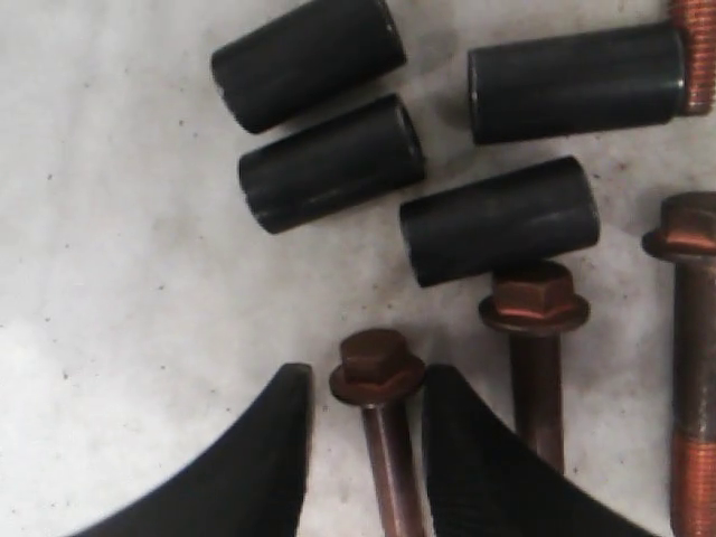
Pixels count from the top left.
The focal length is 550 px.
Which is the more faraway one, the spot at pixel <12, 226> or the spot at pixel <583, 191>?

The spot at pixel <12, 226>.

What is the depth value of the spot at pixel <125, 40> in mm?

120 mm.

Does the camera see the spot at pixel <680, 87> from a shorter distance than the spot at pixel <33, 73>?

Yes.

